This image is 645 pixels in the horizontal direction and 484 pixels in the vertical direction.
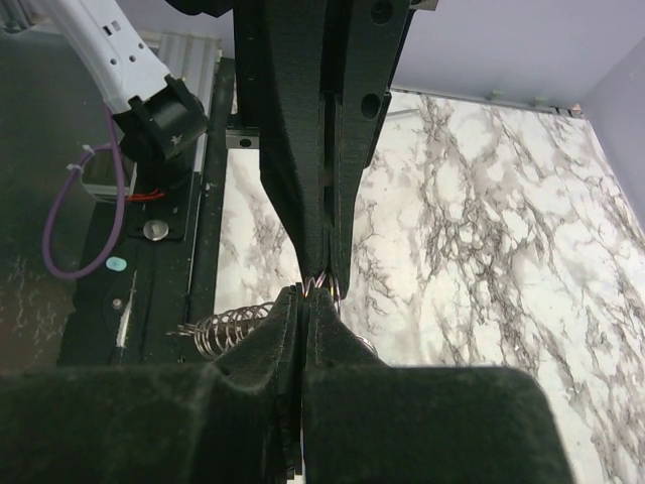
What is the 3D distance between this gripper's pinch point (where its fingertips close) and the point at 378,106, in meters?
0.080

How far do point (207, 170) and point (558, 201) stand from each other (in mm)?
582

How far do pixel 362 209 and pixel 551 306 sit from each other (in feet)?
1.020

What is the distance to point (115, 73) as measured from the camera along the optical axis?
1.248 ft

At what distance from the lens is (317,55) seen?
5.62 inches

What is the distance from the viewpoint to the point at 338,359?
79 millimetres

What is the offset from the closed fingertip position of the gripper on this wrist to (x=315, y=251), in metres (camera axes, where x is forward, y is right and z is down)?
(0.014, 0.002, -0.017)

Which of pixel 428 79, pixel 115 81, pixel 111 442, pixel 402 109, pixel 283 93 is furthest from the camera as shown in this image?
pixel 428 79

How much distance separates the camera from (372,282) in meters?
0.530

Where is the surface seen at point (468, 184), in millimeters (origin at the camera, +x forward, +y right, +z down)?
(647, 234, -100)

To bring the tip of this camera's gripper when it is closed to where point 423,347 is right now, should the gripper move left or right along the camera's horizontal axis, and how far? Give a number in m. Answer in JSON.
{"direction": "right", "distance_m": 0.131}

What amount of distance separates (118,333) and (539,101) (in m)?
0.883

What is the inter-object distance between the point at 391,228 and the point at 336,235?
0.422m

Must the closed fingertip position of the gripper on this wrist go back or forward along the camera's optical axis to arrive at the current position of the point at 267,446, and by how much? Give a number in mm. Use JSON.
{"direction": "back", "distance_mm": 93}

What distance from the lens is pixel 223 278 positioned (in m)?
0.492

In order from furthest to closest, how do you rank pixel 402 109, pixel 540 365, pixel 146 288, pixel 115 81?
pixel 402 109, pixel 540 365, pixel 146 288, pixel 115 81

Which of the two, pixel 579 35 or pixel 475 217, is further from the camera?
pixel 579 35

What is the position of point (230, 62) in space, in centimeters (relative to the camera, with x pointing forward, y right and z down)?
(67.5, -16.4, -31.4)

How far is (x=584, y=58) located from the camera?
74.2cm

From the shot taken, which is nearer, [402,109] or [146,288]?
[146,288]

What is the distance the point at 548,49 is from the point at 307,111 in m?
0.772

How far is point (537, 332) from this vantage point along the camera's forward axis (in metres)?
0.548

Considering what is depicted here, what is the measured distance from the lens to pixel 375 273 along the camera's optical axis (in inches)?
21.18

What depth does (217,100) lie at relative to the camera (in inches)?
24.70

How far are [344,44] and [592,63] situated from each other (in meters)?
0.836

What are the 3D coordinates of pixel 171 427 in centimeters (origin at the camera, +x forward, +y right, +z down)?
(3.0, -1.2, 1.4)

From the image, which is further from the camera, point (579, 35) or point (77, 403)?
point (579, 35)
